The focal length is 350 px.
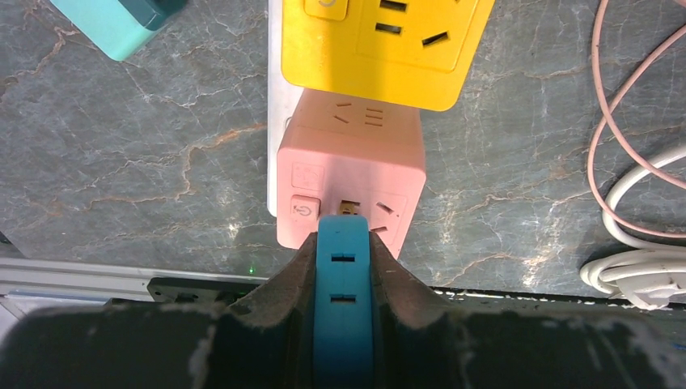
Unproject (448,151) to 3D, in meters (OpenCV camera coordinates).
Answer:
(0.066, -0.029, 0.230)

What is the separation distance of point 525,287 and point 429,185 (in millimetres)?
152

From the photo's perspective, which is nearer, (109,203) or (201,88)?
(201,88)

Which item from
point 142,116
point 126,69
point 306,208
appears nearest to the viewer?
point 306,208

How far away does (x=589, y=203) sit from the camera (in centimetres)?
24.6

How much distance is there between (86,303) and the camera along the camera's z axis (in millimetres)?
397

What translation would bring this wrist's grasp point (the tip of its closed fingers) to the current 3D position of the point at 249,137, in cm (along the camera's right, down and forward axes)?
(-6.5, -5.8, 8.7)

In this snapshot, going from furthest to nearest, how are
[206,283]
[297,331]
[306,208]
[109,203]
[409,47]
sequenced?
[206,283] → [109,203] → [306,208] → [409,47] → [297,331]

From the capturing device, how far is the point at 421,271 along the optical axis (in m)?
0.313

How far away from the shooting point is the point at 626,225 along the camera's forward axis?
9.60 inches

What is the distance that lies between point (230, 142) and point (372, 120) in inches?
5.00

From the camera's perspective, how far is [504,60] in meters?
0.189

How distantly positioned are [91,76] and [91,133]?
0.151 feet

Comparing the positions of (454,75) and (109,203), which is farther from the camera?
(109,203)

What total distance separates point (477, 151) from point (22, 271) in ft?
1.541

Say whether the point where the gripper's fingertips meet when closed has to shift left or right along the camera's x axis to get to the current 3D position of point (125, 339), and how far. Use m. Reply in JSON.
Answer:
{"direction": "left", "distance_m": 0.019}

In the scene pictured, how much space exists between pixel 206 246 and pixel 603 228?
12.83 inches

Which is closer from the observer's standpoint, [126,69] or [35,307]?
[126,69]

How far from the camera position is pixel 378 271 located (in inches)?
3.95

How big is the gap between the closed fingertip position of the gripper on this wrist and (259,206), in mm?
146

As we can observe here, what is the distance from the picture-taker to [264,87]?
0.695 feet

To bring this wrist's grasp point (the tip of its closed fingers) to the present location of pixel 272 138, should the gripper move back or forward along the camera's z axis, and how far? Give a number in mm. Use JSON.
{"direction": "forward", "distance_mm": 78}

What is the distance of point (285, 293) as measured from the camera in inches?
3.31

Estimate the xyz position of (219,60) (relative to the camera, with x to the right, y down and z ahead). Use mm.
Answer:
(-75, -79, 203)

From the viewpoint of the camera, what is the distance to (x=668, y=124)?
204 millimetres

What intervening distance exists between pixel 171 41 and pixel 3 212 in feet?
0.847

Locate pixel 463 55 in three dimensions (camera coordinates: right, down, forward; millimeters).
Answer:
(34, -42, 104)
